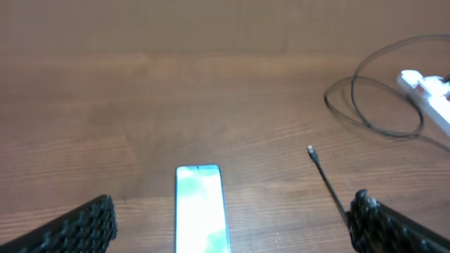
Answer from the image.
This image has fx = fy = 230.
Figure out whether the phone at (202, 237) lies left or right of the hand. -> Left
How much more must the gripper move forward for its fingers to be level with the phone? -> ~0.154 m
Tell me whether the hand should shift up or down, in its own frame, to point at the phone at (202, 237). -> Down
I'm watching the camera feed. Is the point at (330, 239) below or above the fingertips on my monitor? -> Below
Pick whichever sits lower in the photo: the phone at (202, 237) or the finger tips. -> The phone at (202, 237)
